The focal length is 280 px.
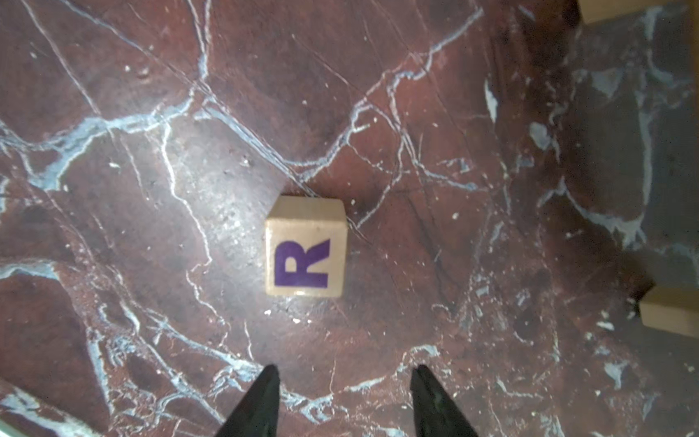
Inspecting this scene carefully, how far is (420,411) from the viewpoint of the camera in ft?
0.283

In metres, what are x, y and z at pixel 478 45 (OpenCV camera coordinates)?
(0.050, -0.063, 0.111)

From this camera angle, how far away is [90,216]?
0.391 feet

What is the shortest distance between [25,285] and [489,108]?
0.223m

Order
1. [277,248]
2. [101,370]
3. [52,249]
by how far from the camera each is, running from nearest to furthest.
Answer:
1. [277,248]
2. [52,249]
3. [101,370]

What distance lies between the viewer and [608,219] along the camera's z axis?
140 mm

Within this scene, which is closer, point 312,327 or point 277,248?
point 277,248

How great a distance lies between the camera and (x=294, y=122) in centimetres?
11.4

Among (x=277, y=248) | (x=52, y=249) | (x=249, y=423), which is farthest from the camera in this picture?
(x=52, y=249)

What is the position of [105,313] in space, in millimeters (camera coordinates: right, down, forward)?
(-121, 44, 135)

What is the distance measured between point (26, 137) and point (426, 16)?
0.532 feet

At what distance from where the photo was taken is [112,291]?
0.430ft

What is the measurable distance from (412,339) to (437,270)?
0.041 m

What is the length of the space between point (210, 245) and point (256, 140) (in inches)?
2.00

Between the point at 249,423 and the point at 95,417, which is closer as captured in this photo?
the point at 249,423

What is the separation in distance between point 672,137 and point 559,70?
0.066m

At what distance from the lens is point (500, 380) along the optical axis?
0.171 metres

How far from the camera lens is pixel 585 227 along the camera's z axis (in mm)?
141

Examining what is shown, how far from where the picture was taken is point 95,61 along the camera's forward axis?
0.102 m

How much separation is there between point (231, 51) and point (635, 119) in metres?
0.173

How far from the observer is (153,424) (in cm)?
16.0

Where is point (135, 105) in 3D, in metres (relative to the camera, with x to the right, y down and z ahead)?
(-0.084, -0.041, 0.107)
